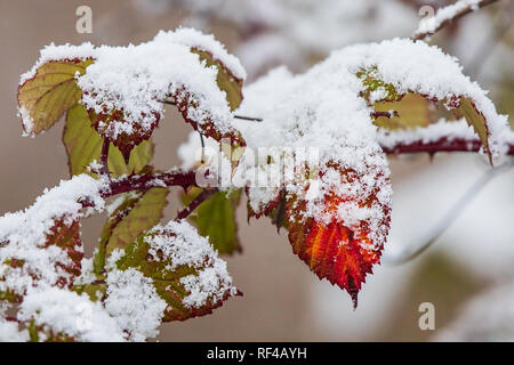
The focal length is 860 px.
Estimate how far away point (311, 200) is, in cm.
25.2
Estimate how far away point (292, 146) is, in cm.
26.9
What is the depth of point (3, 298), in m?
0.23
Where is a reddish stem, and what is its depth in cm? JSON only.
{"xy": [150, 181], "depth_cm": 27.8}
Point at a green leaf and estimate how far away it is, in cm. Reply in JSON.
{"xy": [179, 273], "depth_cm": 25.6}
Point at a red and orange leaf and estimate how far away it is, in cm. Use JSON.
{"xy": [337, 240], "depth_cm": 25.1}
